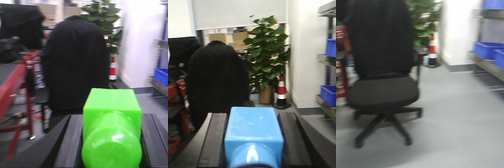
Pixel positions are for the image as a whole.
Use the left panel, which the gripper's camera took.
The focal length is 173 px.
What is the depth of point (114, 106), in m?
0.088
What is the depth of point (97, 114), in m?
0.087
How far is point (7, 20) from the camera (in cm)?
163.1
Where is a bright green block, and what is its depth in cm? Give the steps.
Pixel: (112, 101)
Endpoints: (83, 128), (141, 128)
Apparent size = 141 - 83 = 58 px
Actual size ~ 2.9 cm
Depth = focal length * actual size / apparent size = 173 * 2.9 / 58 = 8.7 cm
